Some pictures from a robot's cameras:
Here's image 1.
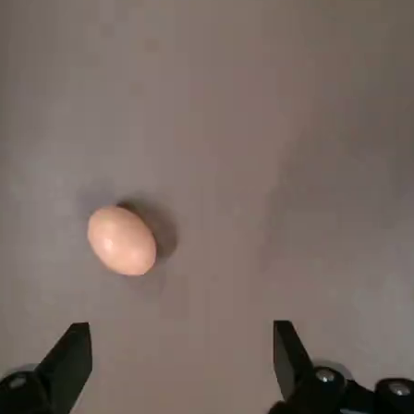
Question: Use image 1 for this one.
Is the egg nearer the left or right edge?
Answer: left

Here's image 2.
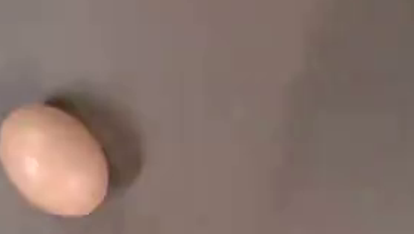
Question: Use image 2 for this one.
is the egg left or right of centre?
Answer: left

